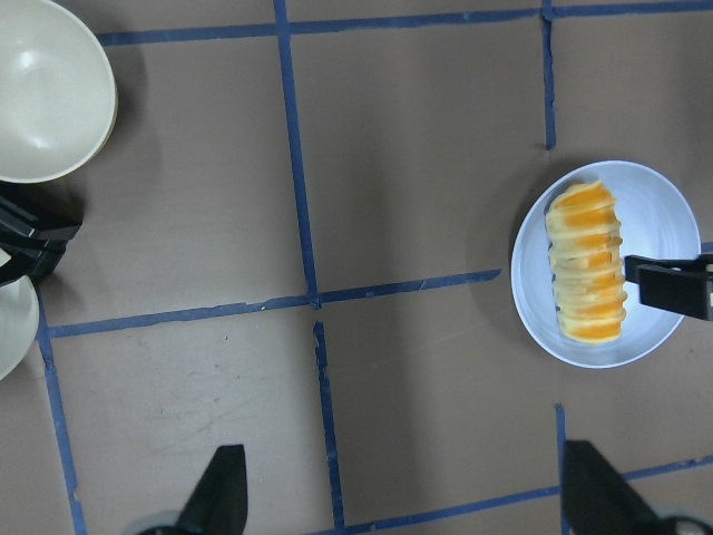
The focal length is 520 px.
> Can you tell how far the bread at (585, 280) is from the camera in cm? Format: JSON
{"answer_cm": 47}
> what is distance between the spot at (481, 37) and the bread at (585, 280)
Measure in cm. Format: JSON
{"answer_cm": 24}
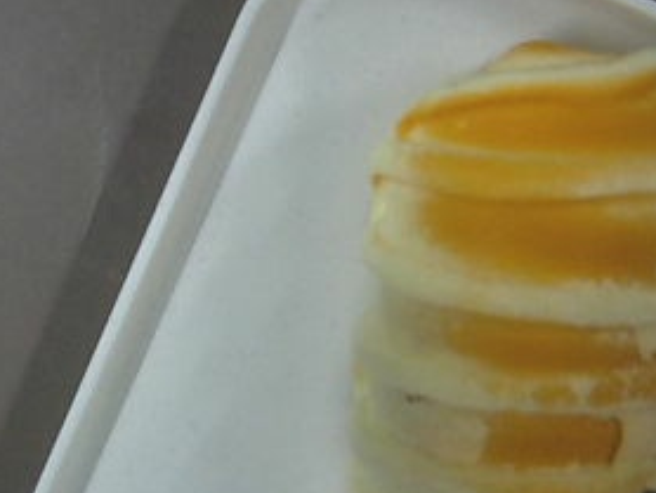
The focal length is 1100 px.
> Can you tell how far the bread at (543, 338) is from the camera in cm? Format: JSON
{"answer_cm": 20}
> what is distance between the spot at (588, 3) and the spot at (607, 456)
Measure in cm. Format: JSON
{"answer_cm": 9}
